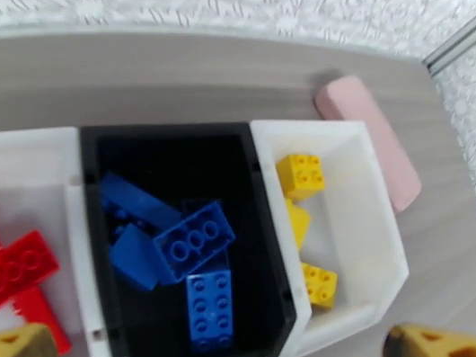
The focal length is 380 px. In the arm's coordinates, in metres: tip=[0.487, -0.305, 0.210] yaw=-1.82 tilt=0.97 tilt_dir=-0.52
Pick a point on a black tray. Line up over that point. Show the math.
Black tray: pixel (169, 133)
Spot straight below the gripper: (118, 338)
Offset right in the image ≈ 0.011 m
Offset up in the image ≈ 0.131 m
Image right, in the arm's axes = (cos(yaw), sin(yaw)) = (cos(-1.82), sin(-1.82)) = (-0.247, -0.969)
Image up, in the arm's axes = (-sin(yaw), cos(yaw)) = (0.969, -0.247)
Move = offset right · image right + offset up · image up = 0.011 · (-0.247, -0.969) + 0.131 · (0.969, -0.247) = (0.124, -0.043) m
Goal = tip + move = (0.487, -0.305) + (0.124, -0.043) = (0.611, -0.348) m
Length of the move = √(0.124² + (-0.043)²) = 0.131 m
Already lined up (within 0.02 m)? 0.131 ≥ 0.02, so no
